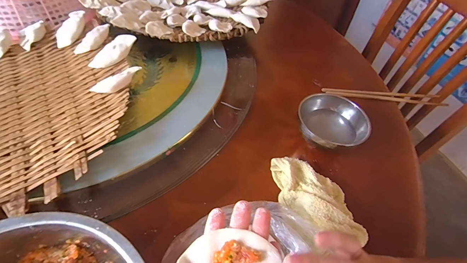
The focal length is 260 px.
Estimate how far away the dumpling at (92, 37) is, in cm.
44.5
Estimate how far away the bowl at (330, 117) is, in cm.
42.7
